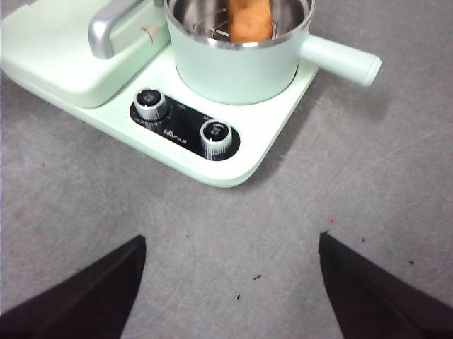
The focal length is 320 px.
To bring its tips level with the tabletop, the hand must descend 219 mm.
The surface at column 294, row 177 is 0 mm above the tabletop.
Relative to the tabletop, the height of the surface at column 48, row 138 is 0 mm.
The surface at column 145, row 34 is 85 mm above the tabletop.
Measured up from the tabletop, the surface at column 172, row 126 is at 57 mm.
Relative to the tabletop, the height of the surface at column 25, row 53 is 87 mm.
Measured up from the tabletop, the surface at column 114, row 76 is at 77 mm.
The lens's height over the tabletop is 341 mm.
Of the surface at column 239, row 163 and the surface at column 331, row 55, the surface at column 331, row 55 is higher.
